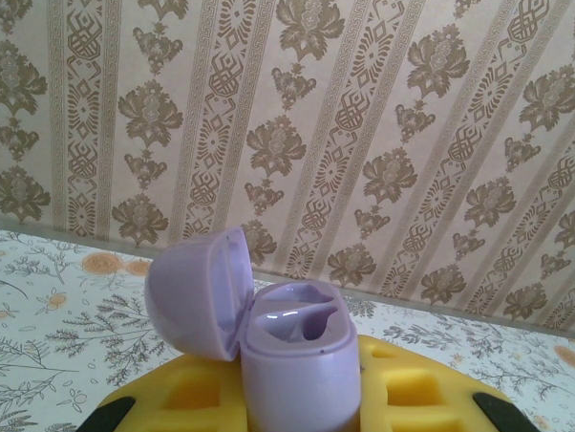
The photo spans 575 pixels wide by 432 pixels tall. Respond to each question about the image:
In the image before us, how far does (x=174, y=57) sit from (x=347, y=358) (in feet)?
1.29

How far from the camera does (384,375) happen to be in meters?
0.07

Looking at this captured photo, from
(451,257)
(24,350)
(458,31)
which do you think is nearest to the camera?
(24,350)

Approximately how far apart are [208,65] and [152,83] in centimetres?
6.4

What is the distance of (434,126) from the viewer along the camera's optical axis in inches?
16.59

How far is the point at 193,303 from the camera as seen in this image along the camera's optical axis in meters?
0.06

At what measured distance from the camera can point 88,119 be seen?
41.1 cm

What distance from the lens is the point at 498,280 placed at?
1.741 feet

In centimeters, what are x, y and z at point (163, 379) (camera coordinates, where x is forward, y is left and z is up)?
(7.0, 2.3, -3.1)

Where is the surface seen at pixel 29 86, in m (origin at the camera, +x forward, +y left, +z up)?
(0.394, 0.271, 0.136)

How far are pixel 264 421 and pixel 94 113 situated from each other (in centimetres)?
43.0

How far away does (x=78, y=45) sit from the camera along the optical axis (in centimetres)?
37.5

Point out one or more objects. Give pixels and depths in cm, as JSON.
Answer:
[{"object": "charging case", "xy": [298, 356], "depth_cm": 5.7}]

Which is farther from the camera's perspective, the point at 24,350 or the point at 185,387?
the point at 24,350

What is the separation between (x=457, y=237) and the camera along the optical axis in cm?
49.3

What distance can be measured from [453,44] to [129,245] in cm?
44.6

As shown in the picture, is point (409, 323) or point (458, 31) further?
point (409, 323)

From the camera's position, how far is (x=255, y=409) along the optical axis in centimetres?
6.2
